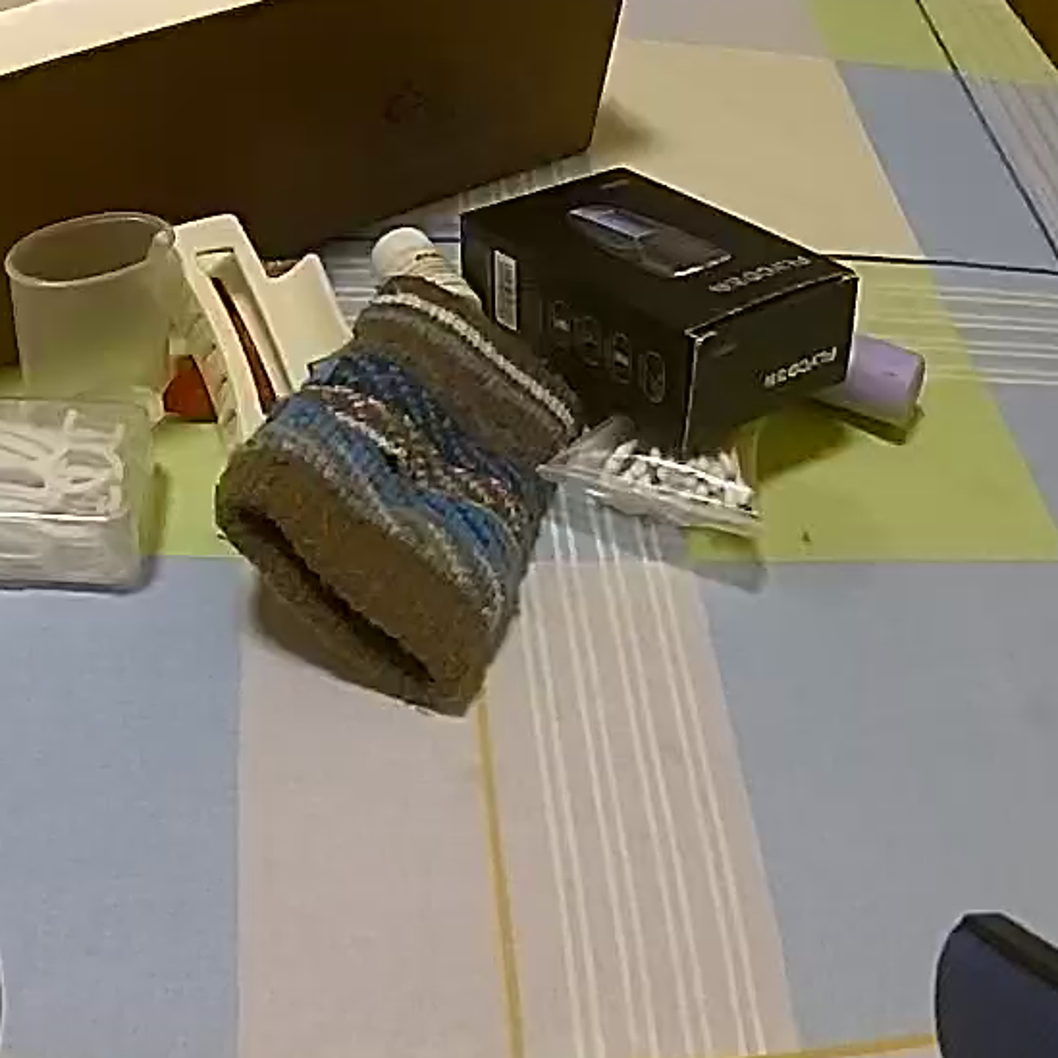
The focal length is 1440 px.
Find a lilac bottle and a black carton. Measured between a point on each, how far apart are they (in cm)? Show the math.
Lilac bottle: pixel (868, 374), depth ≈ 51.2 cm
Black carton: pixel (658, 305), depth ≈ 45.0 cm
Gap across the image ≈ 8.8 cm
Depth gap = 51.2 − 45.0 = 6.2 cm
Distance = √(gap across the image² + depth gap²) = √(8.8² + 6.2²) = 10.8 cm
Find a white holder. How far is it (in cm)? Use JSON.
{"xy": [245, 305], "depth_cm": 47.8}
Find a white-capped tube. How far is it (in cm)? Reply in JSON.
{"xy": [407, 257], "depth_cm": 52.4}
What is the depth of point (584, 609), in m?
0.45
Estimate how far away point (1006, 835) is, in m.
0.41
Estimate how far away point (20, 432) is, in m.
0.44
